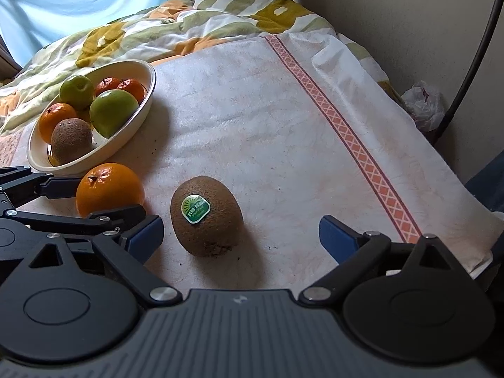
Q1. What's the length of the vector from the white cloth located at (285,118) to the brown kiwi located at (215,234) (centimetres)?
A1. 14.7 cm

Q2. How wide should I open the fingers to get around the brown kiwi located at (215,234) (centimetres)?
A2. 4.8 cm

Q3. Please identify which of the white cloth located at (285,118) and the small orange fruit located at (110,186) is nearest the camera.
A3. the small orange fruit

